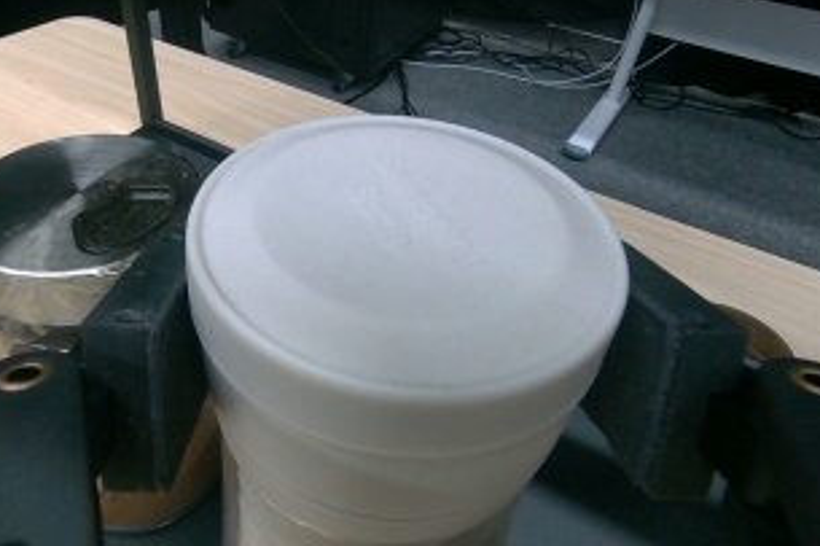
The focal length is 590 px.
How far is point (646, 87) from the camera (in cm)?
199.5
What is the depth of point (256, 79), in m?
0.532
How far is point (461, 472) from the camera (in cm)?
6.5
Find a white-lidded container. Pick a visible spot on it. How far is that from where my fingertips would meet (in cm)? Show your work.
Where the fingertips would meet: at (378, 257), depth: about 11.2 cm
White-lidded container: at (410, 264), depth: about 7.1 cm
Forward = object depth - fingertip depth = 7.1 - 11.2 = -4.1 cm
Right of the fingertips: about 0.1 cm
Down from the fingertips: about -0.1 cm
Straight-line distance = sqrt(forward^2 + right^2 + down^2) = sqrt((-4.1)^2 + 0.1^2 + (-0.1)^2) = 4.1 cm
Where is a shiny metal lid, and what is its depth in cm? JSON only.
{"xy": [65, 216], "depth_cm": 15.9}
